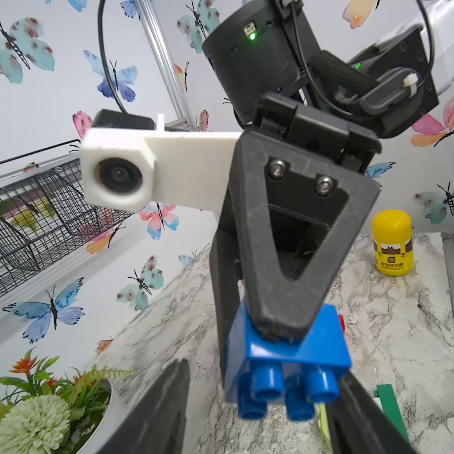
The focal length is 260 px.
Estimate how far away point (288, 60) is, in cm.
16.5
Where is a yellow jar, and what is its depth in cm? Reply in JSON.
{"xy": [391, 223], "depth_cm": 51.1}
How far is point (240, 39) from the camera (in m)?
0.153
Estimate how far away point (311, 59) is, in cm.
16.9
